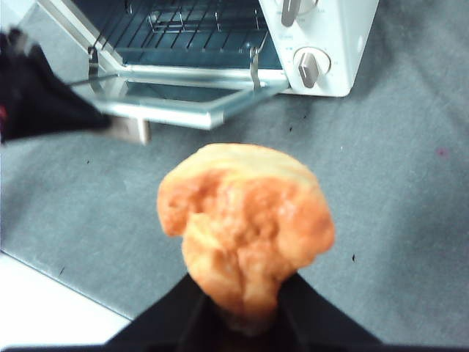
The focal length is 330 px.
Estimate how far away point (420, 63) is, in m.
0.371
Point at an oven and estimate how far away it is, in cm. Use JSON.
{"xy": [330, 44], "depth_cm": 29.6}
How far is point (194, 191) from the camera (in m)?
0.085
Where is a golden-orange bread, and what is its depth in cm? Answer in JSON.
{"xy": [245, 213], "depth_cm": 8.1}
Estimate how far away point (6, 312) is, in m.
0.418
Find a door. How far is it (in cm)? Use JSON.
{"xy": [184, 113], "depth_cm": 27.9}
